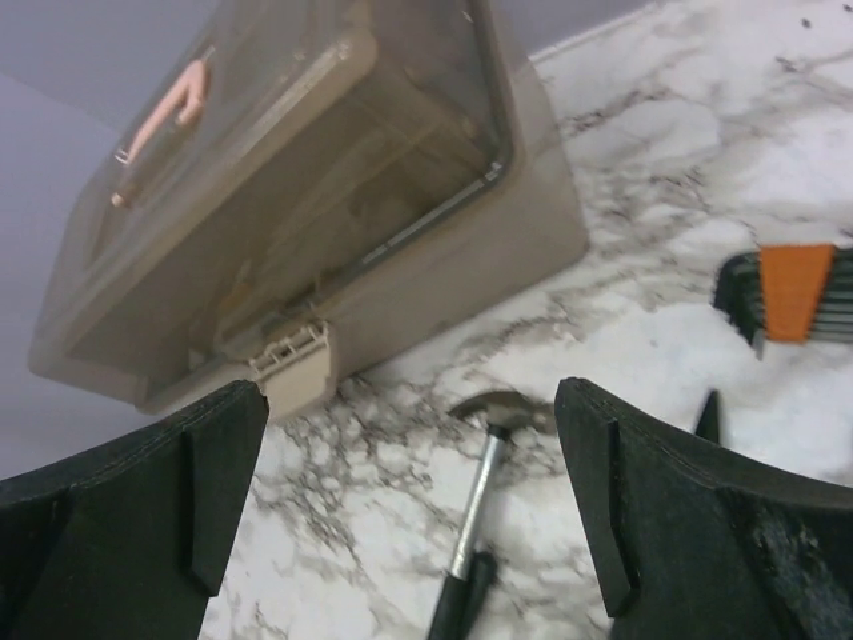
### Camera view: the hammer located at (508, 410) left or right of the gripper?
right

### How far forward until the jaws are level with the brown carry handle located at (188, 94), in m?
Something like 0.252 m.

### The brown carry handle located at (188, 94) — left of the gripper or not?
yes

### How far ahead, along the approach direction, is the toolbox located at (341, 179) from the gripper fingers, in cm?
14.2 cm.

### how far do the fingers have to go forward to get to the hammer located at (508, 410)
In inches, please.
About 3.5 in.

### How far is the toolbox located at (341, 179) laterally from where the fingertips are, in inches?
Just about 1.5 in to the left.

